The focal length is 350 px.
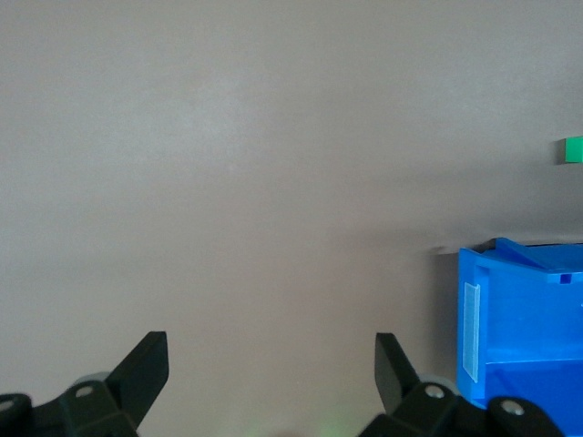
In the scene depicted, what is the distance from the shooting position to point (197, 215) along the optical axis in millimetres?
576

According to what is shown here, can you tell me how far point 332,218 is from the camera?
1.843 feet

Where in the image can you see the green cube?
(572,148)

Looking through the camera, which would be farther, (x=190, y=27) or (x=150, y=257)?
(x=150, y=257)

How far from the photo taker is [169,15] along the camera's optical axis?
1.688ft

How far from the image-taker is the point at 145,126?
21.70 inches

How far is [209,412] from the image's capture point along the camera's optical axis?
2.148ft

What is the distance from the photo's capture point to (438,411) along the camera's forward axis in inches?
3.79

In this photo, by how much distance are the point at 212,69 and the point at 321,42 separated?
165mm

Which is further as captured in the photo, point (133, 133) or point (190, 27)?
point (133, 133)

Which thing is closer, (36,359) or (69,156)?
(69,156)

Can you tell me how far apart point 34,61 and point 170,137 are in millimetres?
239

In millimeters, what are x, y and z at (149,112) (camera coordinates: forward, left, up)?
(546, 224, 171)

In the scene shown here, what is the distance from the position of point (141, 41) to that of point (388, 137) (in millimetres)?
397

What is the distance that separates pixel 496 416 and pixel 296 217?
0.478m

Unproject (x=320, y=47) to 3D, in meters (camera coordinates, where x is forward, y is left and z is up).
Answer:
(0.510, -0.038, 0.254)

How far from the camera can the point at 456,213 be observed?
0.546 metres

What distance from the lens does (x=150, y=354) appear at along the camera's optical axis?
133 millimetres
